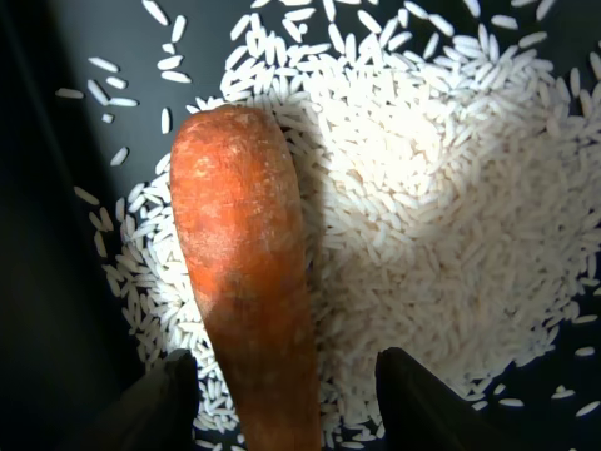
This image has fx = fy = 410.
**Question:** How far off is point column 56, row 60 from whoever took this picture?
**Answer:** 94 mm

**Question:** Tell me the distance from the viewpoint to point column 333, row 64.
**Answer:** 97 mm

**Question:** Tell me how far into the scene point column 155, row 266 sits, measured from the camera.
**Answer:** 109 mm

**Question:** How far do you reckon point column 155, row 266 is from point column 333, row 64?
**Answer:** 69 mm

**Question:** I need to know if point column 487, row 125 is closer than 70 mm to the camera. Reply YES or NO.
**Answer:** NO

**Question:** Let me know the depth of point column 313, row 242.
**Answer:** 108 mm

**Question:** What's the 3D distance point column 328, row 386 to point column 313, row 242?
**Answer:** 45 mm

